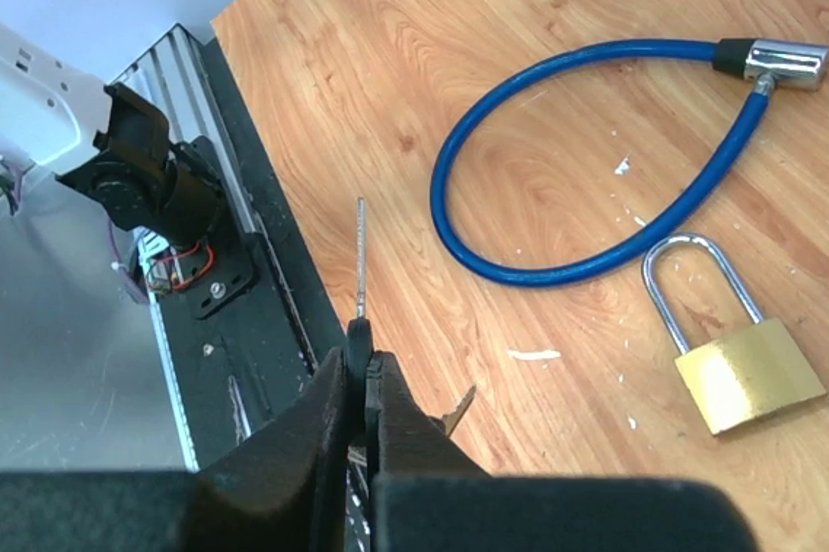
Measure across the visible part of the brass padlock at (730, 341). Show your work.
Physical size ~ 11.5 cm
Edge pixels: (673, 236), (769, 413)
Size in pixels = sqrt((769 - 673)**2 + (413 - 236)**2) = 201 px
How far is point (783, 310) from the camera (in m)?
0.336
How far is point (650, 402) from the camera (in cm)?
35.1
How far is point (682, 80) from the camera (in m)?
0.412
